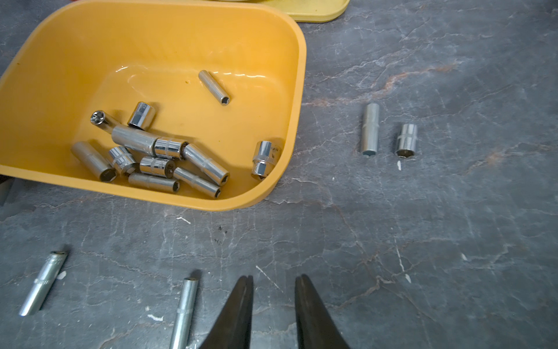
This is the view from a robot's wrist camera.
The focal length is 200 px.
- What is the full left/right, up/down, forward/back move of the jaws toward the slim socket @ x=84, y=151? A rough figure will do.
- Travel 186 millimeters to the left, 21 millimeters up and 115 millimeters forward.
- right of the claw: the deep yellow-orange plastic storage box @ x=109, y=55?
- no
- What's the along-axis gap between the gripper tips and the thin socket @ x=212, y=85? A rough figure will do.
- Approx. 164 millimeters.
- Along the gripper's pointing direction, how far is the fingertip plane from the deep yellow-orange plastic storage box @ x=109, y=55? A rough figure will do.
- 186 millimeters.
- In the wrist camera image, what side-to-side and up-down translation aligns the tool tip with the thin socket @ x=212, y=85? A rough figure will do.
- Slide 67 millimeters to the left and 74 millimeters up.
- Looking at the wrist feed, should the fingers be moved up or down to point at the deep yellow-orange plastic storage box @ x=109, y=55?
- Shift up.
